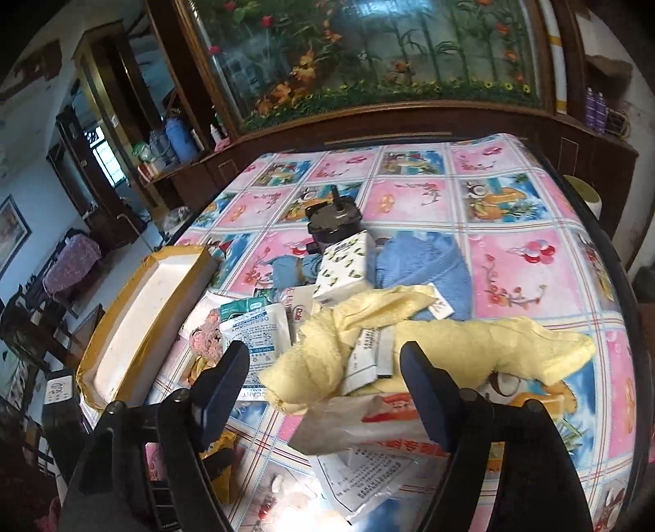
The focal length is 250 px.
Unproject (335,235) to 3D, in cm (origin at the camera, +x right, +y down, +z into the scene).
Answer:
(1.1, -4.5, 27.1)

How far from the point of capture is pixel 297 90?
1.076 metres

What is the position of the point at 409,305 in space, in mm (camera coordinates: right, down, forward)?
(68, 22, 193)

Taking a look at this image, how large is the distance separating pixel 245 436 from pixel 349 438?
0.388 ft

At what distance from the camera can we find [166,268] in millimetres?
427

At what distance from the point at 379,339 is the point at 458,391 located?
112mm

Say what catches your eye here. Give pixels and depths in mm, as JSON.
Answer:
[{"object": "yellow towel", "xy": [323, 360], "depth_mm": 165}, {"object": "blue cloth", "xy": [425, 262], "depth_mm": 209}, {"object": "grey bag", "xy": [336, 421], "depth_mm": 136}]

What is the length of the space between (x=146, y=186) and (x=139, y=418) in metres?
2.311

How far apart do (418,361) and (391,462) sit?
0.393ft

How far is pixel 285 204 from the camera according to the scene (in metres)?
0.461

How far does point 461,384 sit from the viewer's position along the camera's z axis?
0.137m

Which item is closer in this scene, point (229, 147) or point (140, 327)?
point (140, 327)

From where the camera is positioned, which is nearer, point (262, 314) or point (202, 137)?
point (262, 314)

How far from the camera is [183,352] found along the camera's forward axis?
0.280 metres

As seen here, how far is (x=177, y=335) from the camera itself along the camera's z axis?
0.304m

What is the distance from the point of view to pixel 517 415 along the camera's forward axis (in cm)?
5.8

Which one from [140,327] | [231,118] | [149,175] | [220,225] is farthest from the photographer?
[149,175]

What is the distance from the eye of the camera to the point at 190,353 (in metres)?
0.275
